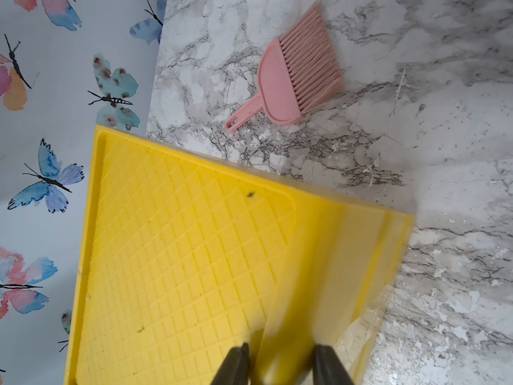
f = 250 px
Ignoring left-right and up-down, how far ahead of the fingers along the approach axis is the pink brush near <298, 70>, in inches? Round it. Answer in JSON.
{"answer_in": 13}

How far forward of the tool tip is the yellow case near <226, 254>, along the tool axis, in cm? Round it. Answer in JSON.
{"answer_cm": 2}

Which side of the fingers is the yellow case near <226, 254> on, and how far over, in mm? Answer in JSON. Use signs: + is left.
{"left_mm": 20}

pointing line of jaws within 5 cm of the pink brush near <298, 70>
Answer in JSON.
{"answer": false}

